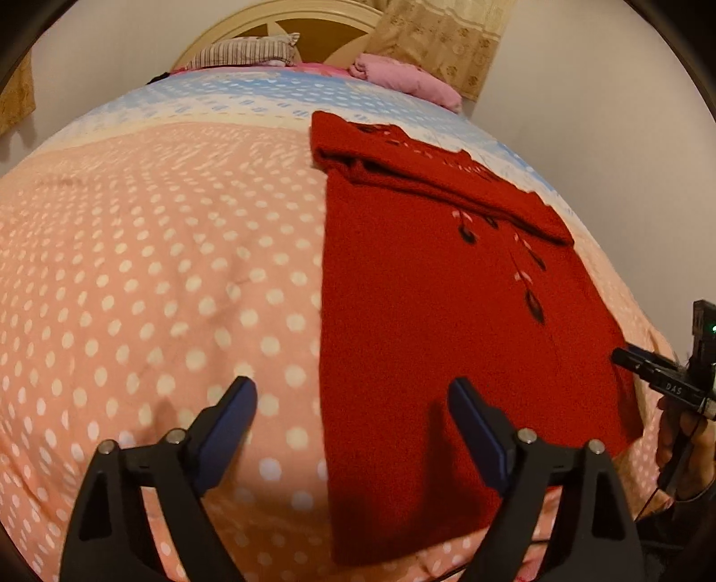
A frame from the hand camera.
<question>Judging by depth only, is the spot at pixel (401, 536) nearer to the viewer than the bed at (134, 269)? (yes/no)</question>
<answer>yes</answer>
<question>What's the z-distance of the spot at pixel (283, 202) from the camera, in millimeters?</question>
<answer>195 mm</answer>
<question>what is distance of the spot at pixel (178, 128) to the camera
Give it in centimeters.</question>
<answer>26.8 cm</answer>
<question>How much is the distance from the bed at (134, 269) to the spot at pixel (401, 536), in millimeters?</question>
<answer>199 mm</answer>
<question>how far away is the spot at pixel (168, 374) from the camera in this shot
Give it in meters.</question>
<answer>0.100 m</answer>
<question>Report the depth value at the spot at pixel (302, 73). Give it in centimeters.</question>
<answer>82.2 cm</answer>
